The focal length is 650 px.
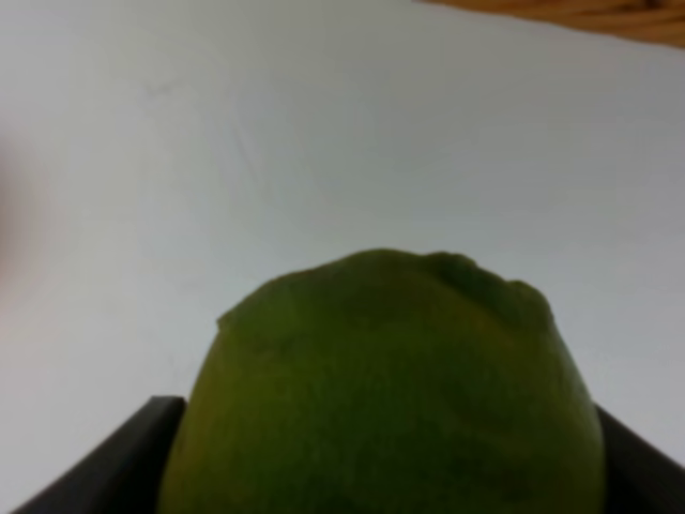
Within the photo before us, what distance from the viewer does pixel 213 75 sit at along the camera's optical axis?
212 millimetres

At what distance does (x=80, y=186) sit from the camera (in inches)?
8.67

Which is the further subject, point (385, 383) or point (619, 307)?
point (619, 307)

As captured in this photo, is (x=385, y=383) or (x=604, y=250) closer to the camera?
(x=385, y=383)

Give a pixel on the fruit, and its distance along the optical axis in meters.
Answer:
(385, 386), 0.091 meters

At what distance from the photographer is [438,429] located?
89 millimetres

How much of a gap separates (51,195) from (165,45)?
6.3 centimetres

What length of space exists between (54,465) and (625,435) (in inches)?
8.48

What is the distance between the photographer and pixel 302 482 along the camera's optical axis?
0.09 meters

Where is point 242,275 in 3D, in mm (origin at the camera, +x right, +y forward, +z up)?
(-36, 228, -6)

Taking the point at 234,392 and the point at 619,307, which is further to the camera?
the point at 619,307

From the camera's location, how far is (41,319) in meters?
0.23

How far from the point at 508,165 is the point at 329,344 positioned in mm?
145

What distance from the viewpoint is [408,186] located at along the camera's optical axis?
0.22 meters

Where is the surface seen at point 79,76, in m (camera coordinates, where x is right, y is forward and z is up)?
(-0.085, 0.211, 0.059)

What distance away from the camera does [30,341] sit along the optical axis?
23.3 centimetres

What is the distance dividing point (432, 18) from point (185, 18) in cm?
7.8

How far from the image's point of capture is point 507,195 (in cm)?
22.4
